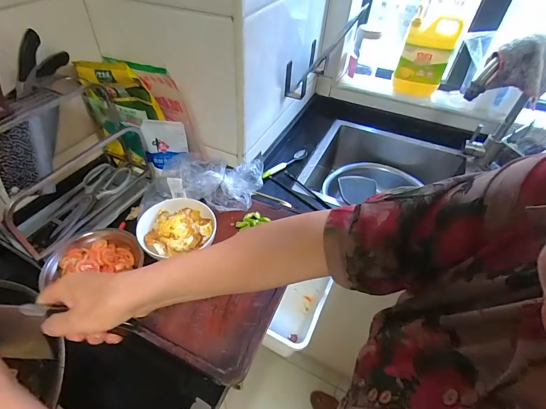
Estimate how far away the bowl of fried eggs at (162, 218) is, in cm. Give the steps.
Opposite edges: (135, 229), (216, 229)
Real size ≈ 17.0 cm
Size in pixels = 216 - 135 = 81 px
Focal length ≈ 310 px
Distance from the camera = focal length × real size / size in pixels = 310 × 17.0 / 81 = 65.1 cm
